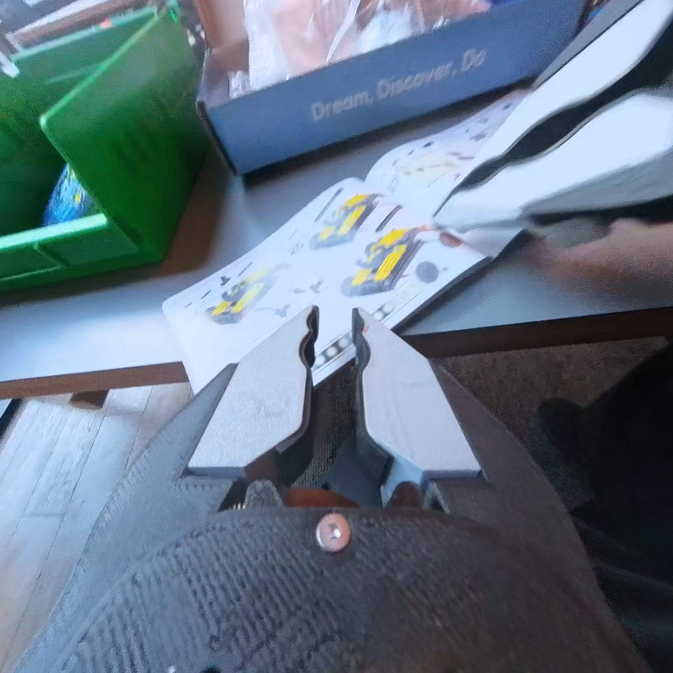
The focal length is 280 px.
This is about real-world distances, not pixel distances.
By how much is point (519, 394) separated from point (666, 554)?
69.7cm

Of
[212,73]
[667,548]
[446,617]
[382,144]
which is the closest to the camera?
[446,617]

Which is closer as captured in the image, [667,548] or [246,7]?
[667,548]

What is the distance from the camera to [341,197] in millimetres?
211

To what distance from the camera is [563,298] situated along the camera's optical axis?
14.8 centimetres

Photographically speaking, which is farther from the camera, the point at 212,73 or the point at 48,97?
the point at 48,97

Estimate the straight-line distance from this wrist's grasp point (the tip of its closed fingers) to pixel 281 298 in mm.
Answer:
46

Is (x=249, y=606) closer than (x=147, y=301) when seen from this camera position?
Yes

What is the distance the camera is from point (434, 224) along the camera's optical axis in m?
0.172

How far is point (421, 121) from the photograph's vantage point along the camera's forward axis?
265 mm

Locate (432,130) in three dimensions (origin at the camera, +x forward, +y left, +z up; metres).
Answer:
(0.255, -0.086, 0.185)

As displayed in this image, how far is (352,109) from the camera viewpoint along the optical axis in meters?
0.242

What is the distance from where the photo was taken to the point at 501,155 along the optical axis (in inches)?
5.05

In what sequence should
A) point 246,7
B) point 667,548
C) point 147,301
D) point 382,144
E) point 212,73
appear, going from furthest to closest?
1. point 246,7
2. point 212,73
3. point 382,144
4. point 147,301
5. point 667,548

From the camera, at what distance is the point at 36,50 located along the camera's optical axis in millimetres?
317

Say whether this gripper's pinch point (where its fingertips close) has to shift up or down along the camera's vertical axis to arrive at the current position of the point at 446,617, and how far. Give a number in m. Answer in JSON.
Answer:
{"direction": "down", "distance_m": 0.056}

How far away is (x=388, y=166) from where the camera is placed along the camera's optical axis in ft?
0.728

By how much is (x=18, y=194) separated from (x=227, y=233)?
0.862ft

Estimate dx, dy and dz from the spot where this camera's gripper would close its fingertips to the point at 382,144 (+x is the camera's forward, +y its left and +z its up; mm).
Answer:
(108, -43, 162)

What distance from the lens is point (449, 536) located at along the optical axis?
0.162 feet

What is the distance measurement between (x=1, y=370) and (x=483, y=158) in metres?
0.346

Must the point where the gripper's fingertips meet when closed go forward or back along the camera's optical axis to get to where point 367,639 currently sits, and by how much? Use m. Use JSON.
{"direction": "back", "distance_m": 0.113}

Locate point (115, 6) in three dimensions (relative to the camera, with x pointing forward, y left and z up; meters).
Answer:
(1.284, 1.006, 1.502)

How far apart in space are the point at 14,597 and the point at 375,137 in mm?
1361

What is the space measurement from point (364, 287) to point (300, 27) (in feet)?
0.818

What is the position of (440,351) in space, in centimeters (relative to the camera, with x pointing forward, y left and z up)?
(16.7, -6.1, -0.9)

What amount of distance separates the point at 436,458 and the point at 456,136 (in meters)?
0.267
